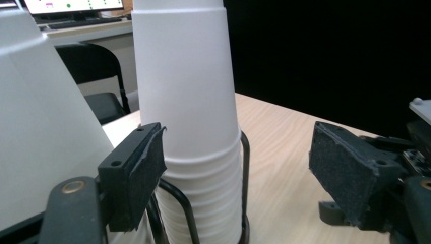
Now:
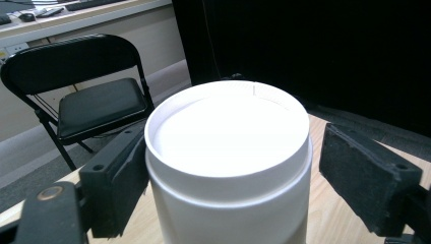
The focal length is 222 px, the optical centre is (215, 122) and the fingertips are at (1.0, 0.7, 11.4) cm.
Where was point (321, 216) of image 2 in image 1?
[274, 167]
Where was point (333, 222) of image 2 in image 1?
[282, 172]
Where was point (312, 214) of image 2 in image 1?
[267, 165]
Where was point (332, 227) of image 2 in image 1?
[283, 173]
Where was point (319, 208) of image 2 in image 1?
[273, 162]
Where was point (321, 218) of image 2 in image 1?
[274, 168]
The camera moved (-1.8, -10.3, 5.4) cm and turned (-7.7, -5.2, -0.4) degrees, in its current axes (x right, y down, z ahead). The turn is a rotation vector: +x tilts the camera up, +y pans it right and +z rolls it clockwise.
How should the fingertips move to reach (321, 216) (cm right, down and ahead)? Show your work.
Match in image 1: (274, 167)
Lens distortion: small
Corrected for the turn = (274, 167) rotated by (7.7, 5.2, 0.4) degrees = (295, 138)
Parallax in y = 138 - 216 = -78 px
Pixels from centre = 138 - 122 = 16 px
Depth = (focal length · move down - pixels from centre · move ahead) / parallax = (222 · (-10.3) - 16 · 5.4) / (-78) = (-2286.6 - 86.4) / (-78) = -2373 / (-78) = 30.4 cm
Right of the camera ≈ 14.7 cm
Down from the camera ≈ 13.0 cm
Offset = (right, down, depth) - fingertips = (14.7, 13.0, 30.4) - (1.0, 0.7, 11.4) = (13.7, 12.3, 19.0) cm
Between the fingers? no
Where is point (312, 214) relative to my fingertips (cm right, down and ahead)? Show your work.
Match in image 1: (267, 165)
Lens distortion: small
Corrected for the turn = (267, 165) rotated by (7.7, 5.2, 0.4) degrees = (288, 136)
Parallax in y = 136 - 214 = -78 px
Pixels from centre = 136 - 122 = 14 px
Depth = (focal length · move down - pixels from centre · move ahead) / parallax = (222 · (-10.3) - 14 · 5.4) / (-78) = (-2286.6 - 75.6) / (-78) = -2362.2 / (-78) = 30.3 cm
Right of the camera ≈ 13.4 cm
Down from the camera ≈ 12.7 cm
Offset = (right, down, depth) - fingertips = (13.4, 12.7, 30.3) - (1.0, 0.7, 11.4) = (12.4, 12.0, 18.9) cm
Between the fingers? no
